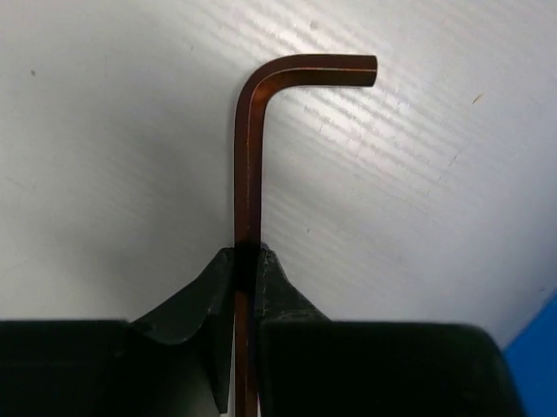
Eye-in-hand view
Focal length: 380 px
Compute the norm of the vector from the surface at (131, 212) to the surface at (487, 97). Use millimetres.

Approximately 139 mm.

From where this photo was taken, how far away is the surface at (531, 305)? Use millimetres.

Approximately 168 mm.

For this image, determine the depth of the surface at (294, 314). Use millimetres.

Approximately 83 mm.

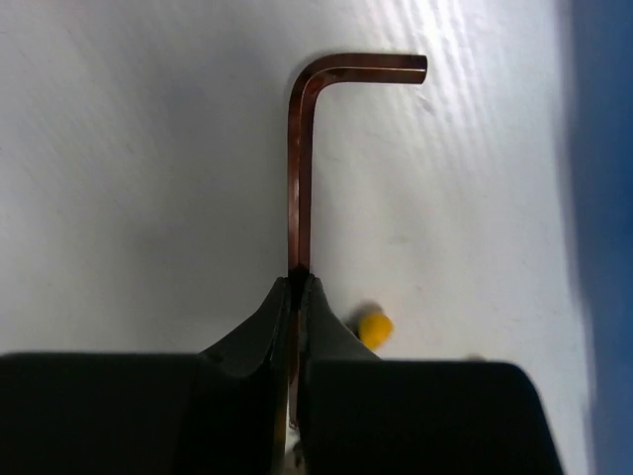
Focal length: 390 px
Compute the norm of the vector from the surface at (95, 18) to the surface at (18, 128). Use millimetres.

Approximately 46 mm.

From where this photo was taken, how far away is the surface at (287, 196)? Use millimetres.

Approximately 137 mm.

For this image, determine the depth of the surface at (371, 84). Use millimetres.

Approximately 118 mm.

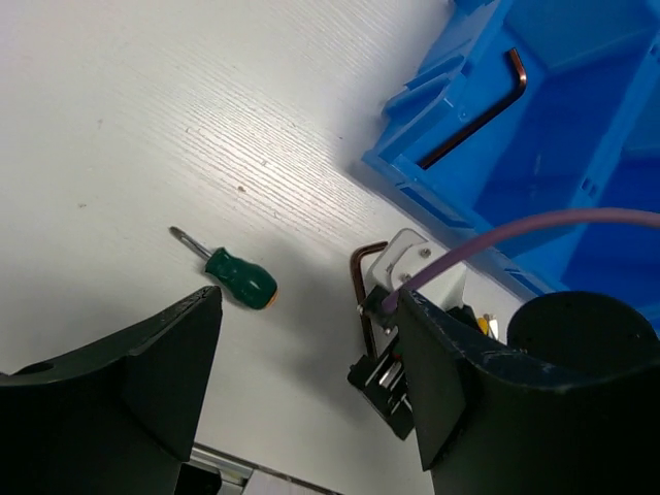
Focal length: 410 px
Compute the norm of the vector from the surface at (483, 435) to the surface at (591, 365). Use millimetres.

Approximately 125 mm.

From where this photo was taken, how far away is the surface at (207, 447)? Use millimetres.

Approximately 350 mm.

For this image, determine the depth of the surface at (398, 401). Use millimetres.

Approximately 273 mm.

